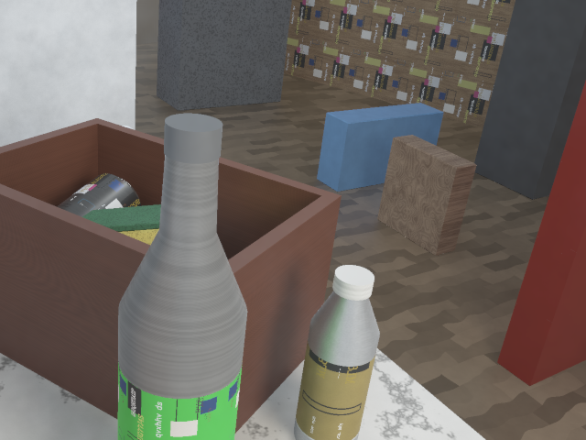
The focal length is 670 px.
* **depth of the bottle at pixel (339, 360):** 508 millimetres
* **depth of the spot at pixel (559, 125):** 2748 millimetres
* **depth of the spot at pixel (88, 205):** 640 millimetres
